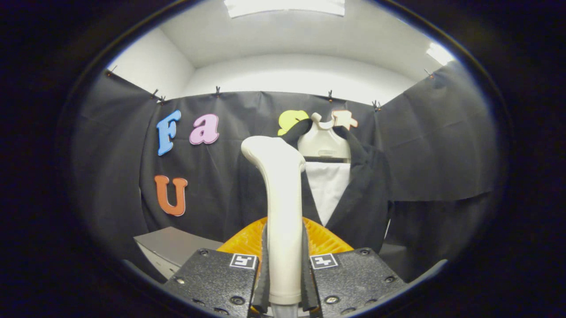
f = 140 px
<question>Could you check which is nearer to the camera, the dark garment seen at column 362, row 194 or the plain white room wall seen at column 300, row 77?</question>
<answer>The dark garment</answer>
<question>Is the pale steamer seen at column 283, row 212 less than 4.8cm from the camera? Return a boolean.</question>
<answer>False</answer>
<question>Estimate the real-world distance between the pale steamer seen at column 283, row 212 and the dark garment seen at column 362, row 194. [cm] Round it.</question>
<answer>Around 23cm</answer>
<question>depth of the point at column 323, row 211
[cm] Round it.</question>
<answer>Around 27cm</answer>
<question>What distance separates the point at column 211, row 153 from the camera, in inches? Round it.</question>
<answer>Around 27in</answer>
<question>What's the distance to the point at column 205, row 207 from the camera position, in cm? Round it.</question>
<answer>Around 63cm</answer>
